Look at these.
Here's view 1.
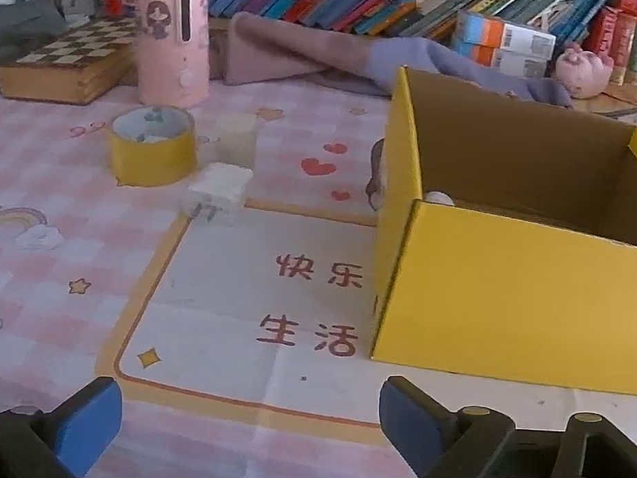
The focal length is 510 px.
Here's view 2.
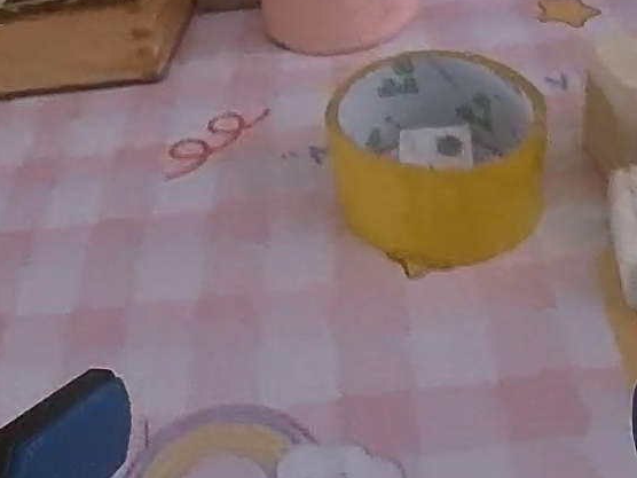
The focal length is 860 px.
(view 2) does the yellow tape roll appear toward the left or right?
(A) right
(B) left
(A) right
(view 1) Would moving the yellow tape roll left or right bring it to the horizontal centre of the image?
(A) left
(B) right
(B) right
